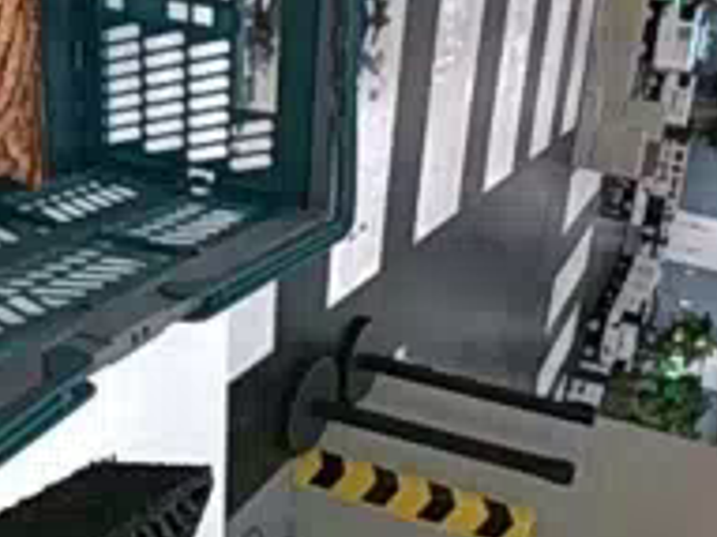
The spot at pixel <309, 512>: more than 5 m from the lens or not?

No

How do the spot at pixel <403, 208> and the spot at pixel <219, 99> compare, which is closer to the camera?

The spot at pixel <219, 99>

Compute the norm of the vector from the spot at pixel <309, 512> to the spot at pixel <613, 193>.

8.08 m

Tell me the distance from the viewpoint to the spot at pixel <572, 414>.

2.79 m

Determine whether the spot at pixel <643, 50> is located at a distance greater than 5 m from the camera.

Yes

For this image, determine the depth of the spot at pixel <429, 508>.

2.60 m

